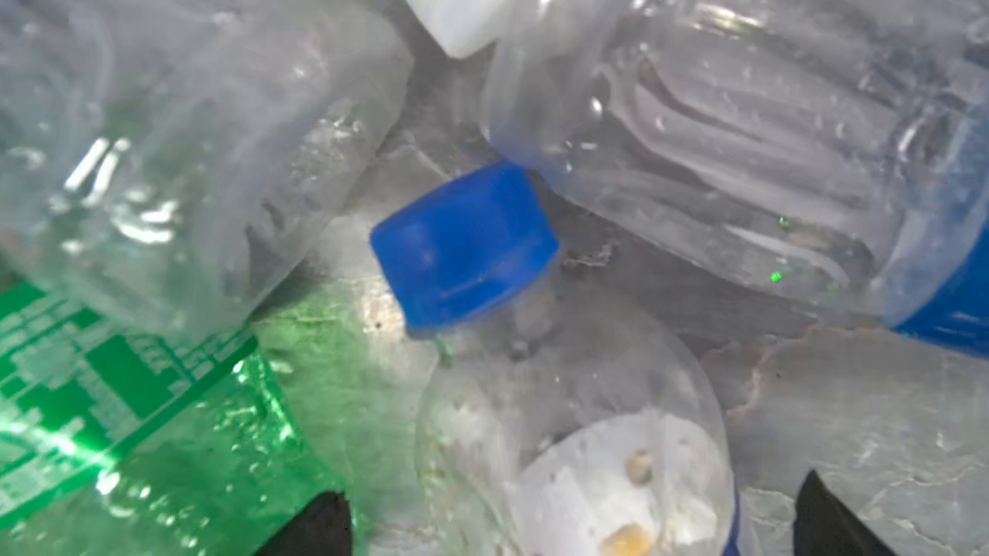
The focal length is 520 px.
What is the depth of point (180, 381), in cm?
10.2
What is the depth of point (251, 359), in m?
0.118
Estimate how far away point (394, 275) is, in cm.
8.9
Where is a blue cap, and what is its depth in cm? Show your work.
Location: (469, 244)
Edge pixels: (389, 284), (544, 212)
Span in pixels = √((544 - 389)² + (284 - 212)²) = 171 px
Real span ≈ 2.9 cm
Distance = focal length × real span / span in pixels = 520 × 2.9 / 171 = 8.8 cm
